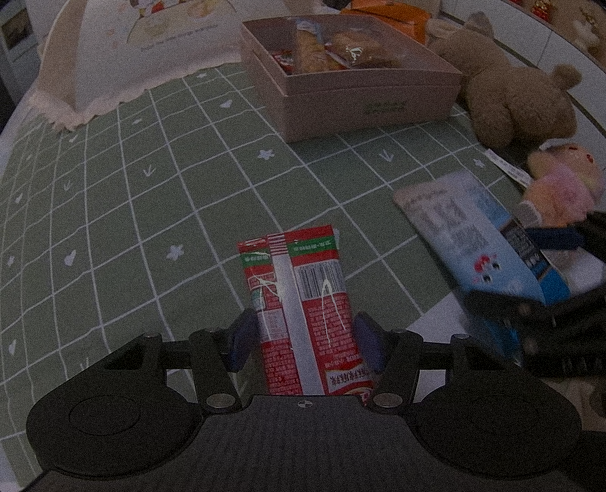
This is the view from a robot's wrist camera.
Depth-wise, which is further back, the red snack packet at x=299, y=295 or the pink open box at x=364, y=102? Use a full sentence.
Of the red snack packet at x=299, y=295 and the pink open box at x=364, y=102, the camera is farther from the pink open box.
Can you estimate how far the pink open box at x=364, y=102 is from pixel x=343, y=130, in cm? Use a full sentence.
The pink open box at x=364, y=102 lies at a distance from pixel x=343, y=130 of about 3.5 cm.
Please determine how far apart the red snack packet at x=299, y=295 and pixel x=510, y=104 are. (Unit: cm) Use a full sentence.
The vector from the red snack packet at x=299, y=295 to pixel x=510, y=104 has a length of 28.7 cm.
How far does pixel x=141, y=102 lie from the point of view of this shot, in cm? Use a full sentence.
From where the picture was taken, pixel x=141, y=102 is about 28.7 cm away.
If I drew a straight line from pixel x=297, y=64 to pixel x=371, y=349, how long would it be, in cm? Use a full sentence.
A string stretched from pixel x=297, y=64 to pixel x=371, y=349 would measure 27.4 cm.
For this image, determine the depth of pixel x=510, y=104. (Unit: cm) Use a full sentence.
The camera is separated from pixel x=510, y=104 by 20.8 cm.
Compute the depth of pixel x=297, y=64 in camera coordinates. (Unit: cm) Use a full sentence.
Pixel x=297, y=64 has a depth from the camera of 25.0 cm.
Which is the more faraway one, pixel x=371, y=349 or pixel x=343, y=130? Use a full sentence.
Between pixel x=371, y=349 and pixel x=343, y=130, the greater distance from the camera belongs to pixel x=343, y=130.
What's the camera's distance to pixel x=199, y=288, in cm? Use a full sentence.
As far as I can tell, pixel x=199, y=288 is 17.6 cm from the camera.
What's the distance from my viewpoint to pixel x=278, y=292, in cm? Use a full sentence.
In camera coordinates, pixel x=278, y=292 has a depth of 15.5 cm.
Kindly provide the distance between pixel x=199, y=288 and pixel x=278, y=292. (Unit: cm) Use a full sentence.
The distance from pixel x=199, y=288 to pixel x=278, y=292 is 5.8 cm.
